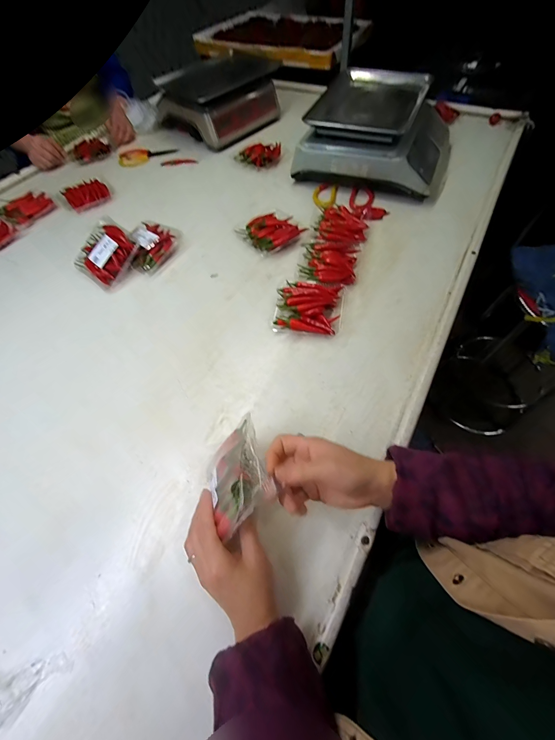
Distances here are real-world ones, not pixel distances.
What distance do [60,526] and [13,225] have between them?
765mm

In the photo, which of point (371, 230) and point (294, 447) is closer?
point (294, 447)

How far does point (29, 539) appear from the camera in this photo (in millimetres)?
386

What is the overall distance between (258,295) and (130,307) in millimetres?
261

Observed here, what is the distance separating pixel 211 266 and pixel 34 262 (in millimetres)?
449

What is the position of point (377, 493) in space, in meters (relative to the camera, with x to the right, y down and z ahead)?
(0.103, 0.126, 0.316)

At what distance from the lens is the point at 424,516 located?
0.980ft

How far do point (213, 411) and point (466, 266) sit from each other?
1.818 ft

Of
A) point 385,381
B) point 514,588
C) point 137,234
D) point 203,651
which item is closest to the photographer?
point 514,588

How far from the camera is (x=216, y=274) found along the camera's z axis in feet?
2.101

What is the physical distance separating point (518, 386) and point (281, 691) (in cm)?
158.8

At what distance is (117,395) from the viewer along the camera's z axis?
50.4 centimetres

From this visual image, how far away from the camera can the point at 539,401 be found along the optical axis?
133.4cm

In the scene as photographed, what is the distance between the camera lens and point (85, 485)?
1.378ft

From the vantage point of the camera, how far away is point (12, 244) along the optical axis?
0.749 m

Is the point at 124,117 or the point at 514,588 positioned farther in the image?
the point at 124,117

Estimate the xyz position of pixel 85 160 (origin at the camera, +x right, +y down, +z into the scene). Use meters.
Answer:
(-0.588, -0.644, 0.945)

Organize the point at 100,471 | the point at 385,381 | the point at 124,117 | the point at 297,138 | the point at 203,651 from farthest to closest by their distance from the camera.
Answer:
the point at 124,117
the point at 297,138
the point at 385,381
the point at 100,471
the point at 203,651

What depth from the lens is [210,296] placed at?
0.616 meters

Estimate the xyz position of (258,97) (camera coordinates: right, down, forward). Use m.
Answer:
(-0.061, -0.852, 0.963)

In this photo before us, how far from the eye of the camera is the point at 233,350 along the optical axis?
1.757 feet

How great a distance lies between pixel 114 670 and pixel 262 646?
183mm

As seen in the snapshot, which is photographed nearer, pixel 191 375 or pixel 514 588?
pixel 514 588
